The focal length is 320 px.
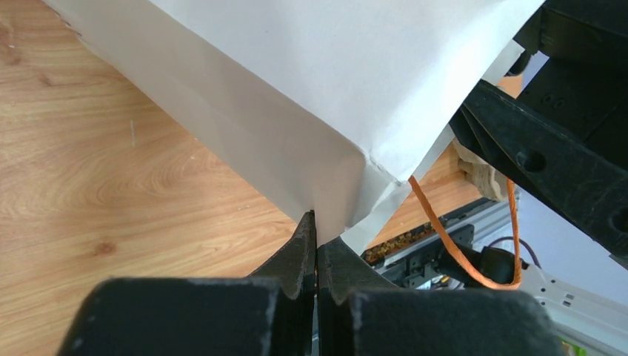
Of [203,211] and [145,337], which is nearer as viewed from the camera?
[145,337]

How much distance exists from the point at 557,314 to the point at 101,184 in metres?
0.55

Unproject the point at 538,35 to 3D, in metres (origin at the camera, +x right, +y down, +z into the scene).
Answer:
(0.095, -0.063, 0.138)

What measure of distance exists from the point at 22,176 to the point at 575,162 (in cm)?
33.8

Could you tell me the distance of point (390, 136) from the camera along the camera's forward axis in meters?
0.07

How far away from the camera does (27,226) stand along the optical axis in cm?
24.6

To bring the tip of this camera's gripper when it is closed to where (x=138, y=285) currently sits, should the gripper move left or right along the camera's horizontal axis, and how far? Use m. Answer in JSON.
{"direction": "left", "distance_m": 0.018}

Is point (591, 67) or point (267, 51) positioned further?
point (591, 67)

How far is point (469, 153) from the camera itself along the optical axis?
0.48m

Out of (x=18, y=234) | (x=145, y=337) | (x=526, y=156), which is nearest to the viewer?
(x=145, y=337)

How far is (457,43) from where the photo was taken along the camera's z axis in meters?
0.08

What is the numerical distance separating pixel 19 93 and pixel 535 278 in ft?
2.01

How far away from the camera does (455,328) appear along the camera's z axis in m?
0.03

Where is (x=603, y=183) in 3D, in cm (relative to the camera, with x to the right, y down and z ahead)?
(9.4, 0.1, 10.5)

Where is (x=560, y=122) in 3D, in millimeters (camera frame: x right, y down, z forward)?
(106, -26, 139)

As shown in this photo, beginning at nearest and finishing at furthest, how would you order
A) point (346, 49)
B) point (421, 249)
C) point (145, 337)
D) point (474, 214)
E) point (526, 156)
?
point (145, 337) < point (346, 49) < point (526, 156) < point (421, 249) < point (474, 214)

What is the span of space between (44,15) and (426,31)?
27.9 cm

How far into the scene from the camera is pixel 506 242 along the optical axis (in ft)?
2.50

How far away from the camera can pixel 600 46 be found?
0.12 metres

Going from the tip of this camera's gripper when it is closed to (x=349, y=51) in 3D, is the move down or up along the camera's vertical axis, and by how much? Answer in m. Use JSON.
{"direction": "up", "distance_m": 0.050}

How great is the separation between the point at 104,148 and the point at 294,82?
0.833ft

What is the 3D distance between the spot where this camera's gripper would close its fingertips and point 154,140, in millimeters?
206

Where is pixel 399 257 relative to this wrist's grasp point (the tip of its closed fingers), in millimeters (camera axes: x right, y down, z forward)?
(135, 111, 388)

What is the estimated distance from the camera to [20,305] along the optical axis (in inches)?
9.99

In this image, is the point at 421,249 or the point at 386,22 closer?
the point at 386,22

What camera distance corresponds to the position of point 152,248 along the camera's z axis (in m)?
0.30

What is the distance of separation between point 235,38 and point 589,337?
0.52 metres
